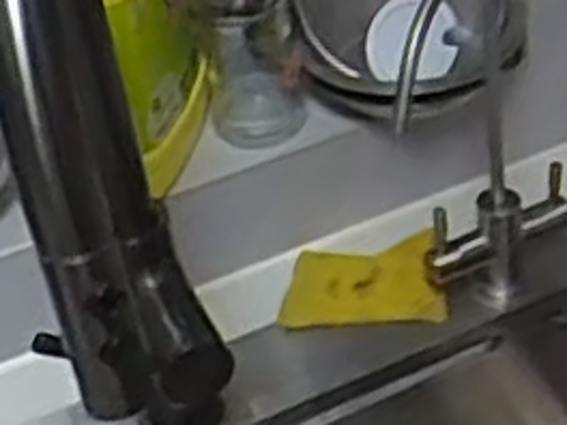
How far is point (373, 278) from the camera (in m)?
0.849
